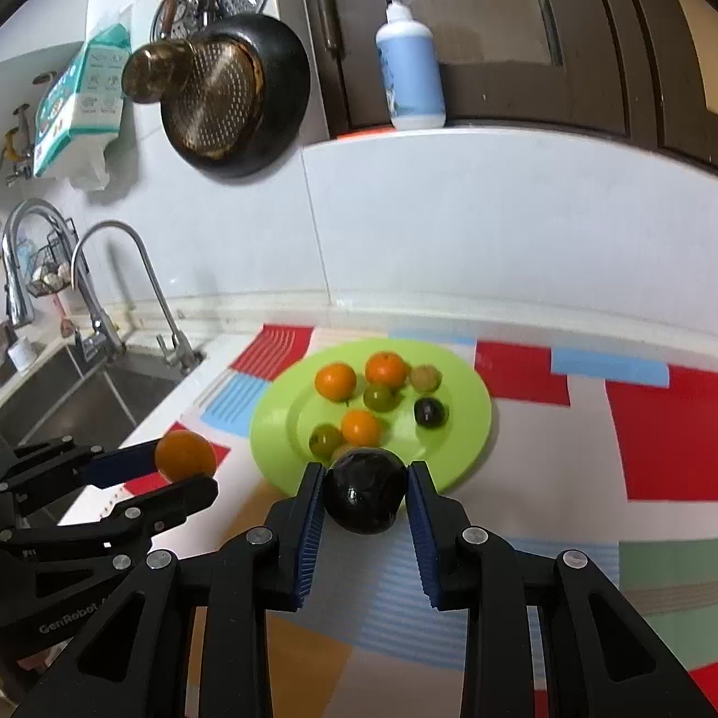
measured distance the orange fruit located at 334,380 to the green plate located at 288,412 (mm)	55
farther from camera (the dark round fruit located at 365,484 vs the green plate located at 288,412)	green plate
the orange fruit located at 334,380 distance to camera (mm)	313
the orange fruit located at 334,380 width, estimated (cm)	4
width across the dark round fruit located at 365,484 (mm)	26
